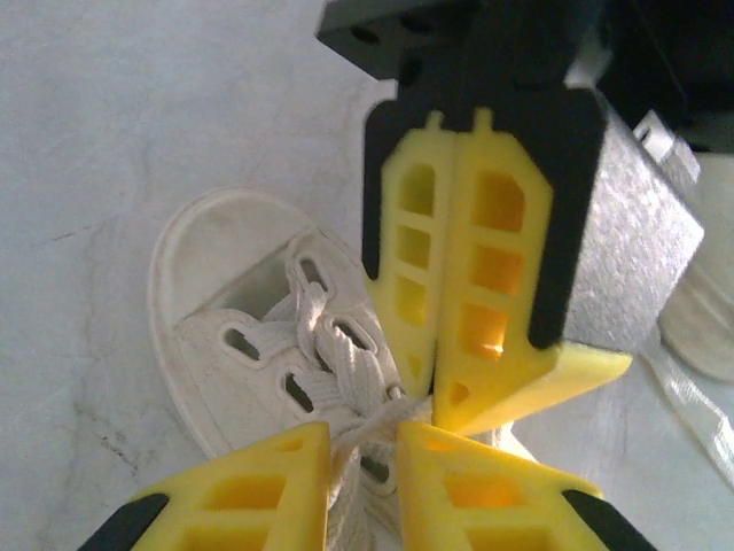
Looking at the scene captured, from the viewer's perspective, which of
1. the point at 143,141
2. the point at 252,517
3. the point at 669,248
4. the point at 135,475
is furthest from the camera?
the point at 143,141

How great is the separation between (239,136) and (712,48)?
232 millimetres

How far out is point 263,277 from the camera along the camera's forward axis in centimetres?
18.0

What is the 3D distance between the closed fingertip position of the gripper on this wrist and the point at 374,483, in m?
0.03

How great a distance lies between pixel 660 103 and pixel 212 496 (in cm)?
10.5

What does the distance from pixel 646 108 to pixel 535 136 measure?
3.5cm

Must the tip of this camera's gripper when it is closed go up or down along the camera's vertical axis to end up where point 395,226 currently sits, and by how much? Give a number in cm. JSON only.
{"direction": "up", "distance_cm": 4.6}

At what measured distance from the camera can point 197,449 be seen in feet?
0.63

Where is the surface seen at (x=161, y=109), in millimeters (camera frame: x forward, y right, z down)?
(264, -118, -99)

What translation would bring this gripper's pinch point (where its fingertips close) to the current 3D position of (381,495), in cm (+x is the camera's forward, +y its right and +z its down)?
(2.1, 0.5, 2.0)

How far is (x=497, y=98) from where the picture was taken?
7.2cm

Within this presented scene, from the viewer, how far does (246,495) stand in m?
0.07

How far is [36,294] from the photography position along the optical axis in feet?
0.70

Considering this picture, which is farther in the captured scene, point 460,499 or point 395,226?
point 395,226

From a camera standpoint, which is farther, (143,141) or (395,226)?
(143,141)

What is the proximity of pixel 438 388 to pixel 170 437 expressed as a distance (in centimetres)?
14.9

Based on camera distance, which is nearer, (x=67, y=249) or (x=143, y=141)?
(x=67, y=249)

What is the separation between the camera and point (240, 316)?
0.549ft

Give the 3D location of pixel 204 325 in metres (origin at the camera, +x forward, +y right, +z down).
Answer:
(0.169, -0.059, 0.018)

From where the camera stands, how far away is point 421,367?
9.5 centimetres

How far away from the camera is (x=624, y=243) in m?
0.07

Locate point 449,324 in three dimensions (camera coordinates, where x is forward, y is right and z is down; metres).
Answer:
(0.087, 0.017, 0.009)

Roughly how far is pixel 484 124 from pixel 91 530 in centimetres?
20.8

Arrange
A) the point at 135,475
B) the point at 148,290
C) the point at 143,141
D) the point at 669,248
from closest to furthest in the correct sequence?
the point at 669,248, the point at 135,475, the point at 148,290, the point at 143,141

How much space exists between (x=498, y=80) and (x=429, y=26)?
0.03 m

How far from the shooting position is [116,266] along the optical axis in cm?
22.3

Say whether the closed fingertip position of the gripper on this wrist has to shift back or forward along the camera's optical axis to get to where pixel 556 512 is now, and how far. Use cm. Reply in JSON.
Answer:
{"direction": "back", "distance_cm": 3.4}
